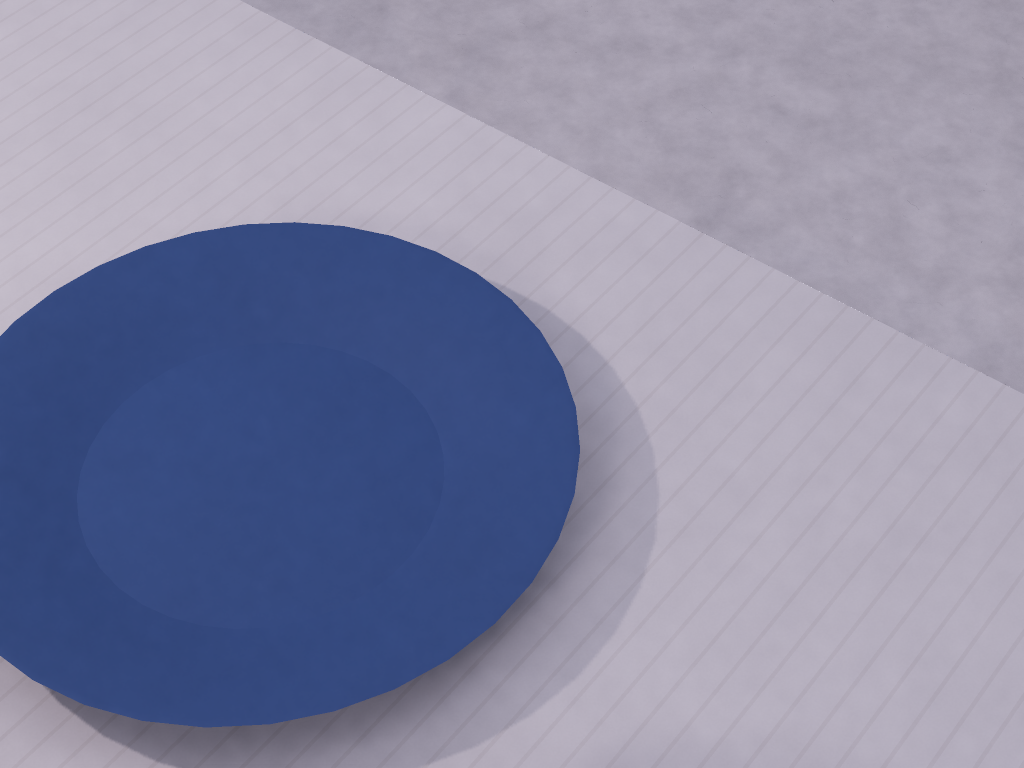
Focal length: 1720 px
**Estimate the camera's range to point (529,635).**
About 64.2 cm.

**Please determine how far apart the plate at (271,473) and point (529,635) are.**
About 12.8 cm.

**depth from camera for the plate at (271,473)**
About 69.0 cm.

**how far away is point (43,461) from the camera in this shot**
About 69.0 cm.

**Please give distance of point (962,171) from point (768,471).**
About 162.6 cm.

